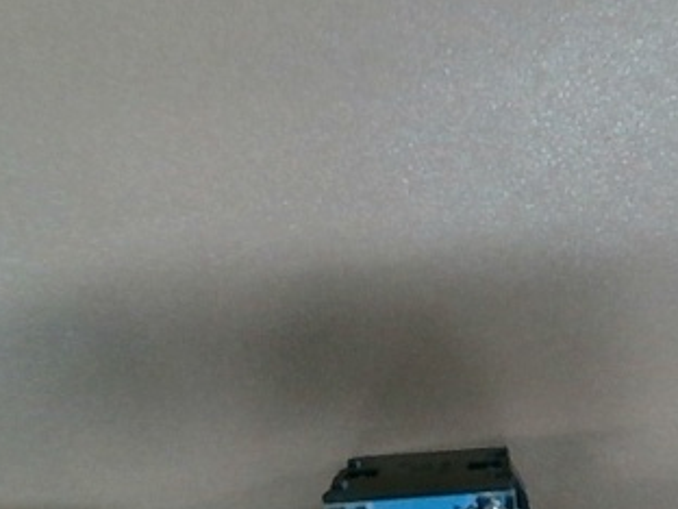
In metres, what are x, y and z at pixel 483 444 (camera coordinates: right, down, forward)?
(0.030, 0.039, 0.170)

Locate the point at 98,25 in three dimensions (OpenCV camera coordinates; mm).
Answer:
(-47, -46, 179)

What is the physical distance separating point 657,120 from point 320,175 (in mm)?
69

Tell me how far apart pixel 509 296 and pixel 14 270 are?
101 millimetres

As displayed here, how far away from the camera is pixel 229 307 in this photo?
178mm

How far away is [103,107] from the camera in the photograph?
0.590ft

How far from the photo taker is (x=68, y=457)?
184 millimetres

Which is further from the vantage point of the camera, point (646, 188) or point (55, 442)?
point (55, 442)

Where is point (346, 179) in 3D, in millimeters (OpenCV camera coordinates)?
(2, -15, 173)

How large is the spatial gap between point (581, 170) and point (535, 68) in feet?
0.074

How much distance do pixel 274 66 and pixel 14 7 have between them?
0.175 ft

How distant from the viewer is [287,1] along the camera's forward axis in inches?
6.81

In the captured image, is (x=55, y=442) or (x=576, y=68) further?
(x=55, y=442)

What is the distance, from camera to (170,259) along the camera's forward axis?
179 millimetres

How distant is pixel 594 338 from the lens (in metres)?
0.166

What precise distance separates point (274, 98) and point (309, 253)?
3.2cm

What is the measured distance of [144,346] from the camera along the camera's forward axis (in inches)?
7.11

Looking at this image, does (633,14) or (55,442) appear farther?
(55,442)

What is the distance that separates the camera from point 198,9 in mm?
176

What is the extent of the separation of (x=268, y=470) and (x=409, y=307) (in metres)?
0.045

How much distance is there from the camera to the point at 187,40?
0.579ft
